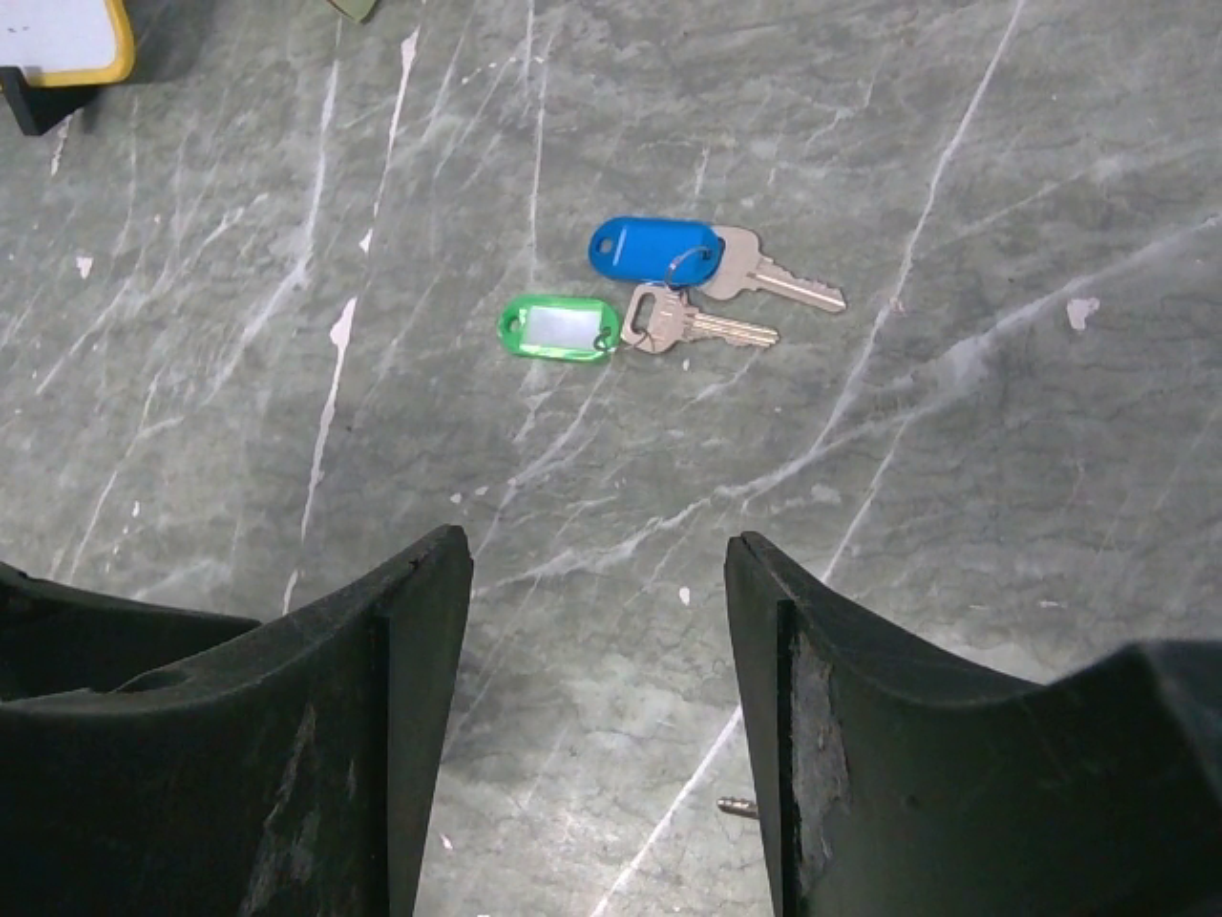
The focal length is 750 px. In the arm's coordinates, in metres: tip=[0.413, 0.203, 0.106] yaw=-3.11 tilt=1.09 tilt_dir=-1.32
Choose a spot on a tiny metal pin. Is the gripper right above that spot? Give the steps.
Tiny metal pin: at (736, 807)
Going straight down, the gripper lands at: (733, 551)
Gap right in the image ≈ -0.001 m
Gap up in the image ≈ -0.077 m
Image right, in the arm's axes = (cos(yaw), sin(yaw)) = (cos(-3.11), sin(-3.11)) = (-1.000, -0.032)
Image up, in the arm's axes = (-sin(yaw), cos(yaw)) = (0.032, -1.000)
Move = gap right · image right + gap up · image up = -0.001 · (-1.000, -0.032) + (-0.077) · (0.032, -1.000) = (-0.001, 0.077) m
Goal = tip + move = (0.413, 0.203) + (-0.001, 0.077) = (0.412, 0.280) m
Distance to move = √((-0.001)² + 0.077²) = 0.077 m
Lined up (within 0.02 m)? 0.077 ≥ 0.02, so no
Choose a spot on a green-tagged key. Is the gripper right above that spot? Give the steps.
Green-tagged key: at (558, 327)
Going straight down, the gripper lands at: (733, 551)
Gap right in the image ≈ -0.061 m
Gap up in the image ≈ 0.079 m
Image right, in the arm's axes = (cos(yaw), sin(yaw)) = (cos(-3.11), sin(-3.11)) = (-1.000, -0.032)
Image up, in the arm's axes = (-sin(yaw), cos(yaw)) = (0.032, -1.000)
Move = gap right · image right + gap up · image up = -0.061 · (-1.000, -0.032) + 0.079 · (0.032, -1.000) = (0.064, -0.077) m
Goal = tip + move = (0.413, 0.203) + (0.064, -0.077) = (0.477, 0.126) m
Distance to move = √(0.064² + (-0.077)²) = 0.100 m
Lined up (within 0.02 m)? 0.100 ≥ 0.02, so no
